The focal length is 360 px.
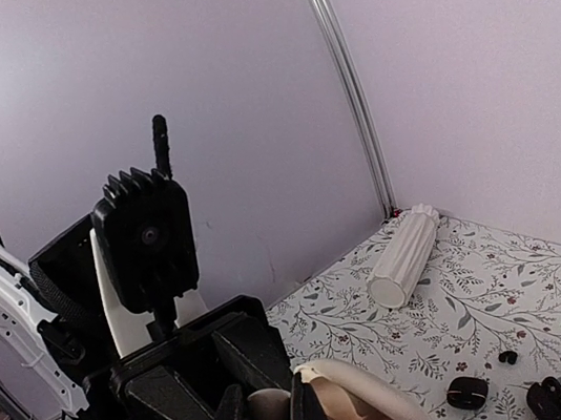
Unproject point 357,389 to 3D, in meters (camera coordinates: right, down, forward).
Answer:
(0.022, 0.051, 0.092)

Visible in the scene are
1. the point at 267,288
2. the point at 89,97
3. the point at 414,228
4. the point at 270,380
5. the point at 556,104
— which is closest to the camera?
the point at 270,380

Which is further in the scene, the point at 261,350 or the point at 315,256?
the point at 315,256

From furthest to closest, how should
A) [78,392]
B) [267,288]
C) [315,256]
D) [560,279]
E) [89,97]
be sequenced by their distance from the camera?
[315,256], [267,288], [89,97], [560,279], [78,392]

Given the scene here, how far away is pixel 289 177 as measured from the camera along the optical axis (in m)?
0.783

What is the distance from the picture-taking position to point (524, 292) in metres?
0.485

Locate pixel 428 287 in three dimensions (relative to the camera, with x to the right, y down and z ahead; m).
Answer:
(0.267, 0.138, 0.601)

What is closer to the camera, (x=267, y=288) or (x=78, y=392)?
(x=78, y=392)

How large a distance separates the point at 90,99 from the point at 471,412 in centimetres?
76.1

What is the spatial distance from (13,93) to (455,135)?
32.77 inches

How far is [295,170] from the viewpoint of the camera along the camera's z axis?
78.7cm

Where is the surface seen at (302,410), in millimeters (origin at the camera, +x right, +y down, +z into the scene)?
(5, 47, 75)

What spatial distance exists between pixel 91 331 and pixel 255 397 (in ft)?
0.522

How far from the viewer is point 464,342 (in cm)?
46.1

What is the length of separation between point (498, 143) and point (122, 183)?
65.1 cm

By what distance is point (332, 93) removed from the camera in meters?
0.801

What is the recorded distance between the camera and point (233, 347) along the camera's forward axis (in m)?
0.143

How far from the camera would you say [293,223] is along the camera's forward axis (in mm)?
808

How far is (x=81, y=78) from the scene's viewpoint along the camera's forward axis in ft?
1.771

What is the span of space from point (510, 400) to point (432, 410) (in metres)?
0.105

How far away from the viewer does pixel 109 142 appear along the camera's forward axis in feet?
1.930

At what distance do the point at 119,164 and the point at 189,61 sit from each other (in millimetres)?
236

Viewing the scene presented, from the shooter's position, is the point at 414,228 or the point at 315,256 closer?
the point at 414,228
